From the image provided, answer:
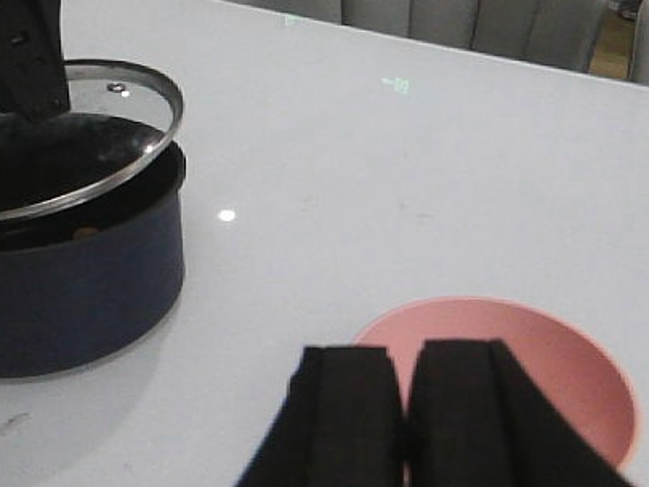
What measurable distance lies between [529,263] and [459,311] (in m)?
0.15

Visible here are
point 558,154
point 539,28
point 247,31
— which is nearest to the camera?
point 558,154

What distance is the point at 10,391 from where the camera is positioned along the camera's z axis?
437mm

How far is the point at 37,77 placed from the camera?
1.300 feet

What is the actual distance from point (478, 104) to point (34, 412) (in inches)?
20.62

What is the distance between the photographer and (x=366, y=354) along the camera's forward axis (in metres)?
0.11

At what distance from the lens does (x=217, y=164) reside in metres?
0.67

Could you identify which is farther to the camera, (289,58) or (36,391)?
(289,58)

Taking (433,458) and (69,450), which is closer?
(433,458)

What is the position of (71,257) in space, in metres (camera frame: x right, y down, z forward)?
(-0.124, 0.006, 0.404)

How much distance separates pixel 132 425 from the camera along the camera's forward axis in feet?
1.37

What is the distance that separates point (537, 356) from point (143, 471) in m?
0.20

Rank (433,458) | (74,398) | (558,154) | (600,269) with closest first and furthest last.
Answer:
(433,458) < (74,398) < (600,269) < (558,154)

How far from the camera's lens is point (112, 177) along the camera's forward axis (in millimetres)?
417

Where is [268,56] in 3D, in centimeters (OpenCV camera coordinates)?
(-6.4, -21.2, 89.3)

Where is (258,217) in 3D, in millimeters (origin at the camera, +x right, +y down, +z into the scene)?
(-49, -20, 592)

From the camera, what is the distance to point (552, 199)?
2.042ft

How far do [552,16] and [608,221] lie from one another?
770mm

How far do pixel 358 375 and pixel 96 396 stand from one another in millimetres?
359

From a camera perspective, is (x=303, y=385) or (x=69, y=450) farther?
(x=69, y=450)

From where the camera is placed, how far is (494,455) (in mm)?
90

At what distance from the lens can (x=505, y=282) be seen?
52.6 centimetres

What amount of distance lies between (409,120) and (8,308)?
17.25 inches
